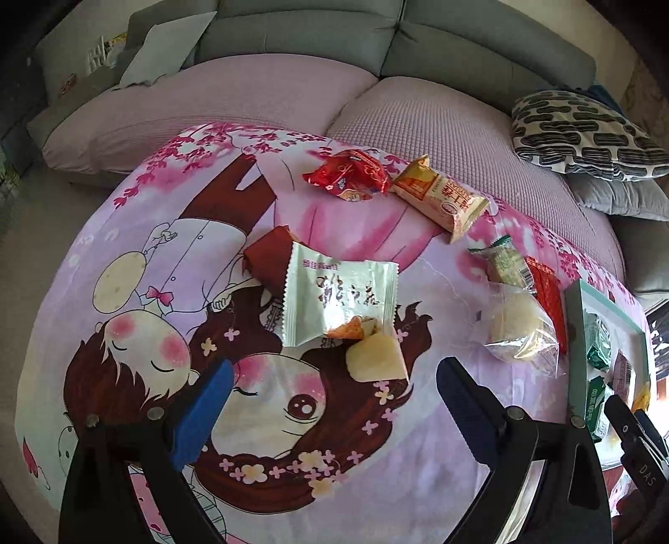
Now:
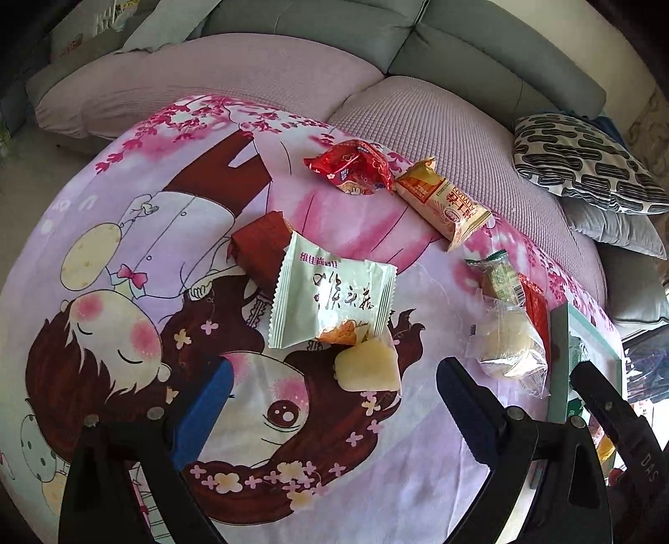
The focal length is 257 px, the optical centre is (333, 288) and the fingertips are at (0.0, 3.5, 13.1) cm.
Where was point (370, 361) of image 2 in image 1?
[376, 353]
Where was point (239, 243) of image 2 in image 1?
[251, 257]
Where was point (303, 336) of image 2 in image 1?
[312, 334]
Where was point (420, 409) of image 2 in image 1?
[433, 396]
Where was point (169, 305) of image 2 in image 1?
[194, 318]
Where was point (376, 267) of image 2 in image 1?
[378, 266]
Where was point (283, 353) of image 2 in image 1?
[299, 352]
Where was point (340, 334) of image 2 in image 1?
[346, 330]
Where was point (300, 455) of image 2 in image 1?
[319, 444]
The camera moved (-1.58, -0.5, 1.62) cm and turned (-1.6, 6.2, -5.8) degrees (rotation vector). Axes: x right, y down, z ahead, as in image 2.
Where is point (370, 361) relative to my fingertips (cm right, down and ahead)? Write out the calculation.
In image 1: (376, 353)
Lens distortion: small
With the camera's turn undone = (376, 353) rotated by (1.6, -6.2, 5.8) degrees = (341, 347)
Disparity in x = 341 - 370 = -29 px
Pixels from centre = 341 - 333 = 8 px
Depth = (focal length · move right - pixels from centre · move ahead) / disparity = (257 · (-1.58) - 8 · 1.62) / (-29) = (-406.06 - 12.96) / (-29) = -419.02 / (-29) = 14.4 cm
Right of the camera ≈ 2.2 cm
Down from the camera ≈ 4.3 cm
Offset = (right, down, depth) - fingertips = (2.2, 4.3, 14.4) - (0.0, 3.5, 13.1) = (2.2, 0.8, 1.3) cm
Would the fingertips close on that exact spot? maybe
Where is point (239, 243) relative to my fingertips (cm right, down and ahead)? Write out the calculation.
In image 1: (251, 257)
Lens distortion: too large to triangulate
Depth by eye ≈ 15.5 cm
Right of the camera ≈ -6.0 cm
Down from the camera ≈ -2.9 cm
Offset = (right, down, depth) - fingertips = (-6.0, -2.9, 15.5) - (0.0, 3.5, 13.1) = (-6.0, -6.4, 2.4) cm
Would the fingertips close on that exact spot? no
